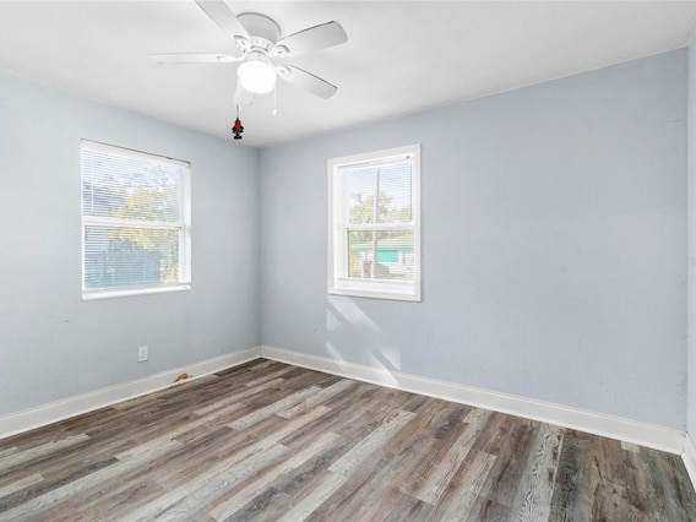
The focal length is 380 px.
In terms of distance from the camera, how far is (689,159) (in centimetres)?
227

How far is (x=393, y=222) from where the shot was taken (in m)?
3.58

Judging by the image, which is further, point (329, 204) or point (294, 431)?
point (329, 204)

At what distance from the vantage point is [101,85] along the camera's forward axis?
2.72 metres

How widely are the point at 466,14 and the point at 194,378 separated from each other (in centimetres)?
364

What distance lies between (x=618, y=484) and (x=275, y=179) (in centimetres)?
385

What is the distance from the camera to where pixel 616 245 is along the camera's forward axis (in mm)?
2524

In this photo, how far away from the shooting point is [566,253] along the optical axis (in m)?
2.69

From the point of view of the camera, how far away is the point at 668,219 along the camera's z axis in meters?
2.37

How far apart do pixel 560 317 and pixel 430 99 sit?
6.34 ft

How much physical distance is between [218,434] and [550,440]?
87.4 inches

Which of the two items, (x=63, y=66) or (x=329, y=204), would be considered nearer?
(x=63, y=66)

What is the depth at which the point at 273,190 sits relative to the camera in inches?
170

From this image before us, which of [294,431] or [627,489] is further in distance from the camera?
[294,431]

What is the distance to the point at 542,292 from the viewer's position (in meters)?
2.78

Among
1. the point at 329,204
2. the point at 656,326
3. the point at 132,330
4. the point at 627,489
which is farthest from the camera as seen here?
the point at 329,204

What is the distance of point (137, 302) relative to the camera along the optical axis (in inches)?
129

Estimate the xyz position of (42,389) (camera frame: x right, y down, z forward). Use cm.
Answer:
(-221, 92, 270)

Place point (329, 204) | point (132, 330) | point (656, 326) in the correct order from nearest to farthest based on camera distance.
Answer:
1. point (656, 326)
2. point (132, 330)
3. point (329, 204)

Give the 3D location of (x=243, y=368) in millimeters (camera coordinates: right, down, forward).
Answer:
(-1115, 1138, 4009)

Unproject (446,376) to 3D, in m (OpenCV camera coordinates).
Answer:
(0.83, 0.98, 3.22)

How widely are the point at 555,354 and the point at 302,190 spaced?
2811mm

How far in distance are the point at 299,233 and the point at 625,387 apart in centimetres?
308
